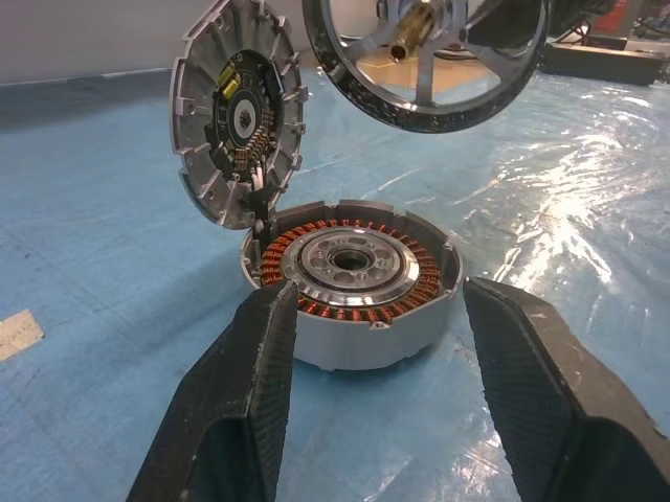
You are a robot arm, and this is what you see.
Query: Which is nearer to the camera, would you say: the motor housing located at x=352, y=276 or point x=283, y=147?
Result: the motor housing located at x=352, y=276
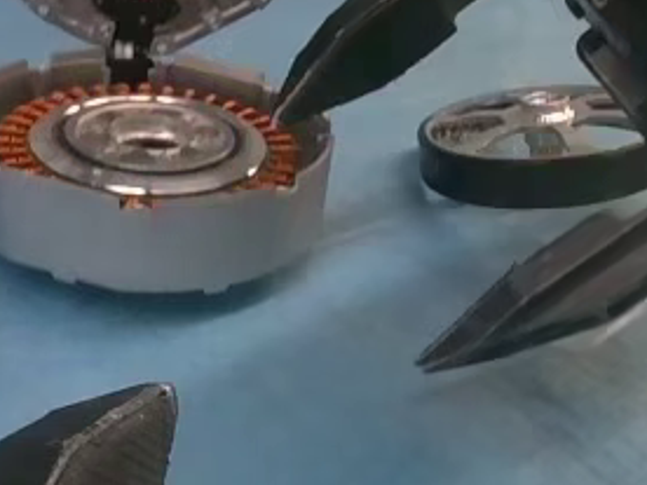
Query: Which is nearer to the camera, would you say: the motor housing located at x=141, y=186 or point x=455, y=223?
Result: the motor housing located at x=141, y=186
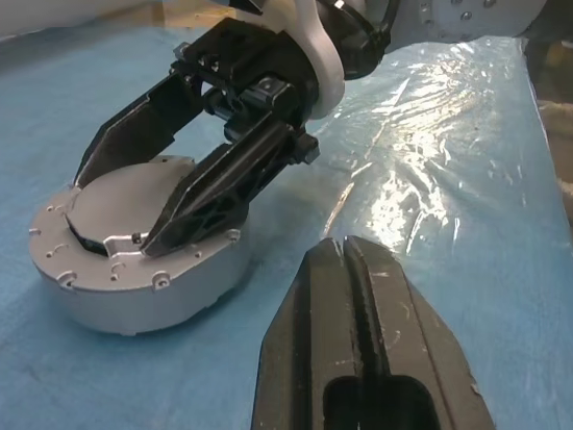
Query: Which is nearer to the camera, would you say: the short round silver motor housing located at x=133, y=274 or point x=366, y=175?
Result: the short round silver motor housing located at x=133, y=274
